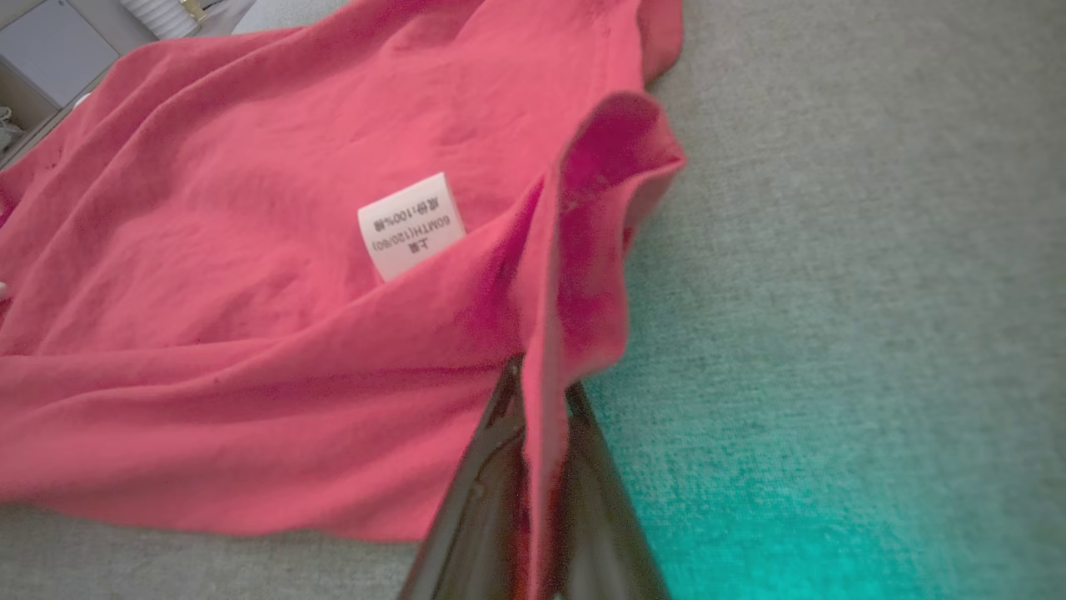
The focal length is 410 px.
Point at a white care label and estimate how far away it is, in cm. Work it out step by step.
Pixel: (410, 225)
Opposite edges: (367, 248), (455, 207)
Apparent size = √((455 − 367)² + (248 − 207)²) = 97 px
Real size ≈ 2.5 cm
Distance = focal length × real size ÷ apparent size = 410 × 2.5 ÷ 97 = 10.6 cm
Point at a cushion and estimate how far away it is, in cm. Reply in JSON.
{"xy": [791, 517], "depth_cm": 7.6}
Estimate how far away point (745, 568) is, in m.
0.075
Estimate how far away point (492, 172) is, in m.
0.117
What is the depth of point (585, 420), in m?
0.079
